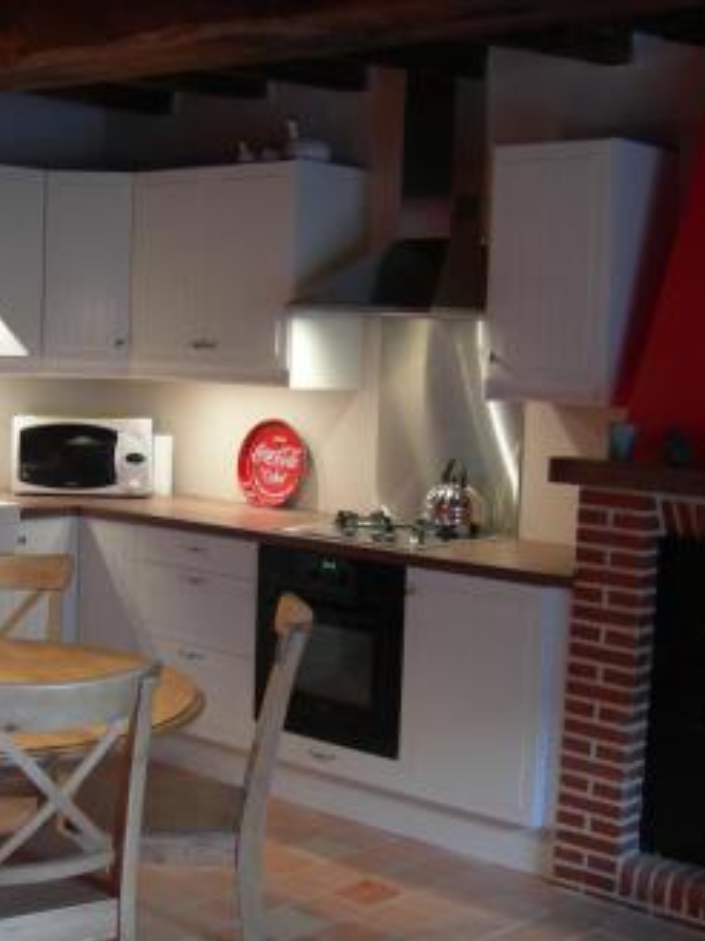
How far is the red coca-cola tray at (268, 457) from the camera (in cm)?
589.5
